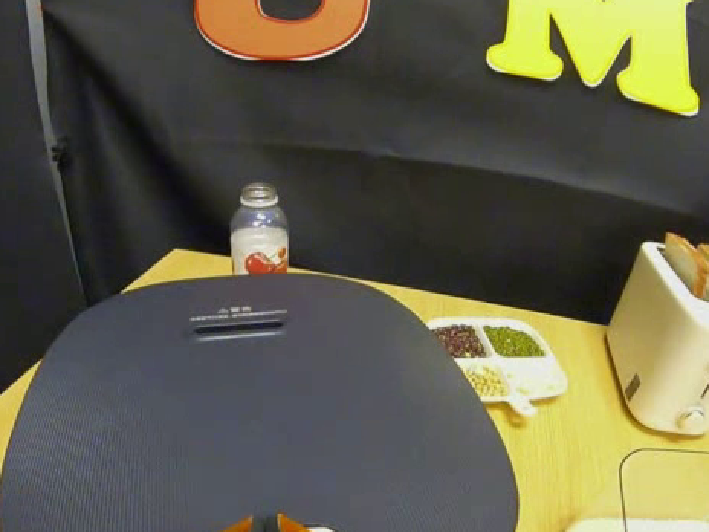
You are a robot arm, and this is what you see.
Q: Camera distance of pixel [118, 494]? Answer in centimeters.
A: roughly 13.3 cm
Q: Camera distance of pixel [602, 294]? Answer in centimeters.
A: roughly 71.9 cm
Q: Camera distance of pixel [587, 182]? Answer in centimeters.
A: roughly 65.0 cm
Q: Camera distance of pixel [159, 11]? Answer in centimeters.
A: roughly 60.6 cm
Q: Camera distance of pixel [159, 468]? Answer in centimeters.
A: roughly 14.5 cm
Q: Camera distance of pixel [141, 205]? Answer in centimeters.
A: roughly 77.7 cm
